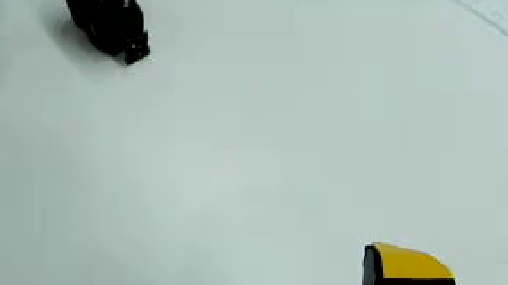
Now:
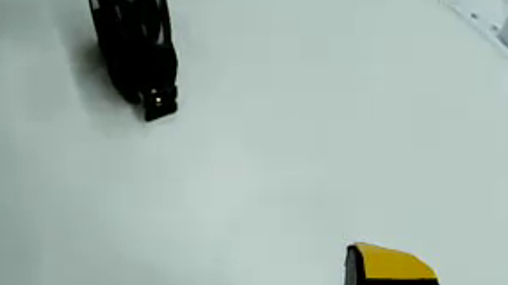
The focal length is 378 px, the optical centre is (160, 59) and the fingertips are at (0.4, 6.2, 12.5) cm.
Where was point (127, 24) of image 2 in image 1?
out of view
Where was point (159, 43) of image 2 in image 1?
[126, 5]
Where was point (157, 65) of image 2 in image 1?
[127, 21]
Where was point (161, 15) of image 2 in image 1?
out of view
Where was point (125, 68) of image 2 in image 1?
[102, 27]
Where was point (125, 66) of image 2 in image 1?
[101, 25]
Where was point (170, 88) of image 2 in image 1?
[142, 35]
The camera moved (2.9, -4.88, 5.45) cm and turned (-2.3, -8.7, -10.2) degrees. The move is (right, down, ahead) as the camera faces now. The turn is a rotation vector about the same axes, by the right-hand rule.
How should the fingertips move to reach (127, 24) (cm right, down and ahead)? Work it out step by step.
In image 1: out of view, so can't triangulate
Depth ~ 23.8 cm
Right of the camera = (x - centre x) * depth / focal length = (127 - 160) * 23.8 / 378 = -2.1 cm
Down from the camera = (y - centre y) * depth / focal length = (24 - 59) * 23.8 / 378 = -2.2 cm
From the fingertips = (right, down, depth) - fingertips = (-2.1, -2.2, 23.8) - (0.4, 6.2, 12.5) = (-2.5, -8.4, 11.3) cm
Between the fingers? no
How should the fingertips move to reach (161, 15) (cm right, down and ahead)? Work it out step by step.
In image 1: out of view, so can't triangulate
Depth ~ 24.6 cm
Right of the camera = (x - centre x) * depth / focal length = (161 - 160) * 24.6 / 378 = 0.1 cm
Down from the camera = (y - centre y) * depth / focal length = (15 - 59) * 24.6 / 378 = -2.9 cm
From the fingertips = (right, down, depth) - fingertips = (0.1, -2.9, 24.6) - (0.4, 6.2, 12.5) = (-0.3, -9.1, 12.1) cm
Between the fingers? no
